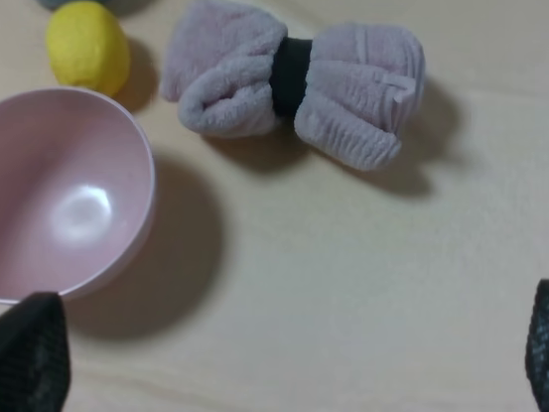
Prompt: does the pink bowl seen at (46, 194) fall within 20 cm of gripper tips
Return a boolean.
Response: False

